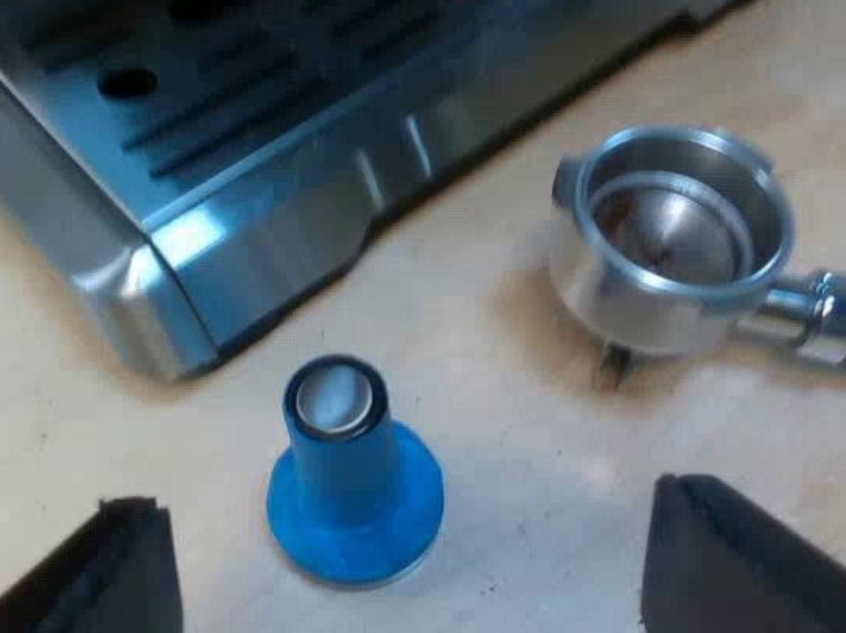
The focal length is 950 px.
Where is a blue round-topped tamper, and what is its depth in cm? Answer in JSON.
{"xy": [354, 501], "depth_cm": 24.2}
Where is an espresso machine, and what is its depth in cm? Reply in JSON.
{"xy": [202, 120], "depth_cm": 29.1}
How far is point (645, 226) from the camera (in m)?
0.276
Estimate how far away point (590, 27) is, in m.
0.330
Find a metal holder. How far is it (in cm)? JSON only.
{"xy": [673, 237], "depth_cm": 27.5}
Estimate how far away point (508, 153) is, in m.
0.355
